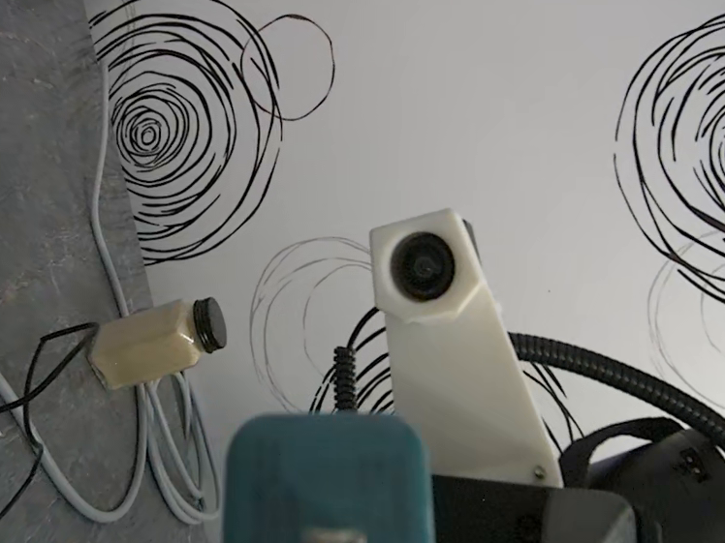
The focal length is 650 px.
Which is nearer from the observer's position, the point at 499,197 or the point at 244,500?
the point at 244,500

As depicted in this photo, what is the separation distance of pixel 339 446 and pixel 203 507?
65.3 cm

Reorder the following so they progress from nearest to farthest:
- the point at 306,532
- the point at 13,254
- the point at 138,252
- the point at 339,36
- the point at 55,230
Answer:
the point at 306,532 < the point at 13,254 < the point at 55,230 < the point at 138,252 < the point at 339,36

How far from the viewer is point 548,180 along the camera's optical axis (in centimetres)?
73.6

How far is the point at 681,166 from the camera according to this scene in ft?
2.384

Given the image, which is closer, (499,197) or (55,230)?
(55,230)

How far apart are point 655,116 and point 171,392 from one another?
598mm

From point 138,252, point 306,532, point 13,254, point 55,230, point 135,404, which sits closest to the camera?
point 306,532

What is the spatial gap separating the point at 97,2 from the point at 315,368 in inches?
19.90

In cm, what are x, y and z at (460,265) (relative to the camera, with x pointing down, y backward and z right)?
(-0.3, -20.9, 3.0)

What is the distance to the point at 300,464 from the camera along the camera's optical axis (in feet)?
0.268

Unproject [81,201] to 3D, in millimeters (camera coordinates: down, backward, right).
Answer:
(-62, -594, -265)

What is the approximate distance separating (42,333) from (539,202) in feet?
1.699

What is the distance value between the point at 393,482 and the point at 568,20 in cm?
75.6

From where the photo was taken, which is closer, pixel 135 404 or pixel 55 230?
pixel 55 230

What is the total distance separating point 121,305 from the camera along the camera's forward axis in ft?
2.019

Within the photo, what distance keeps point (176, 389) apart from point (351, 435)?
2.181 feet

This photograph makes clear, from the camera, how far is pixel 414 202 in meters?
0.744

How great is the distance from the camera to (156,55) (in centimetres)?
76.7

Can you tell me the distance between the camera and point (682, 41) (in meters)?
0.729

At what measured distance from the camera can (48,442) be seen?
1.502 ft

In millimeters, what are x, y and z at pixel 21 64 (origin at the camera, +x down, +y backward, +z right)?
(-171, -538, -300)

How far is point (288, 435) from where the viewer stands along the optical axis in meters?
0.083
